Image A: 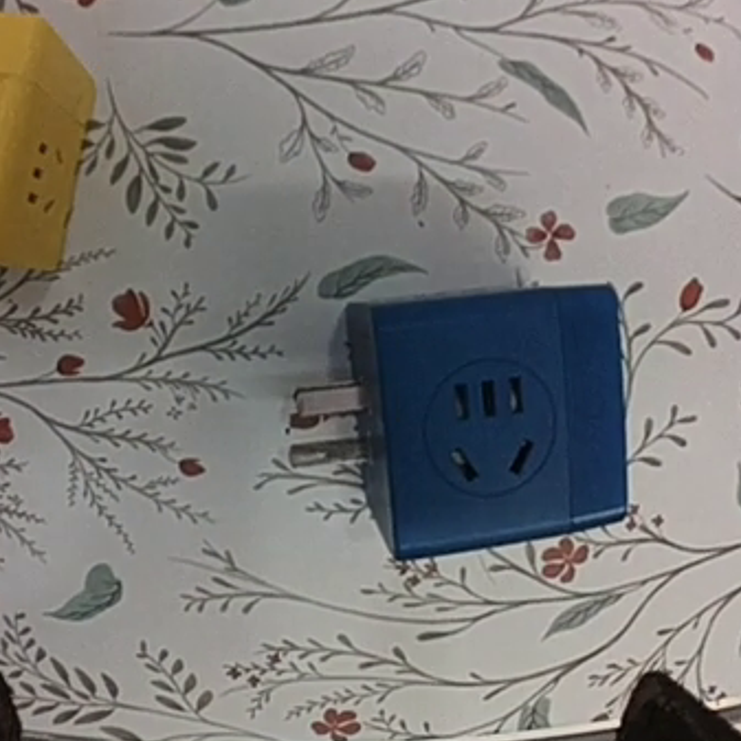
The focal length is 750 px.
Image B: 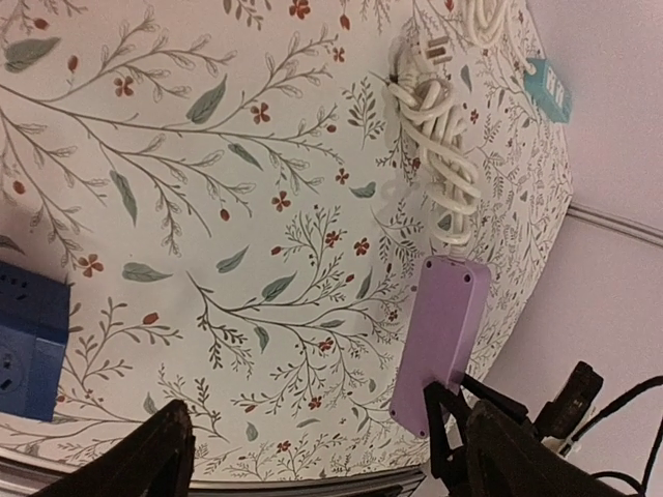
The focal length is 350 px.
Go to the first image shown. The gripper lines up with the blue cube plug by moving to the right.
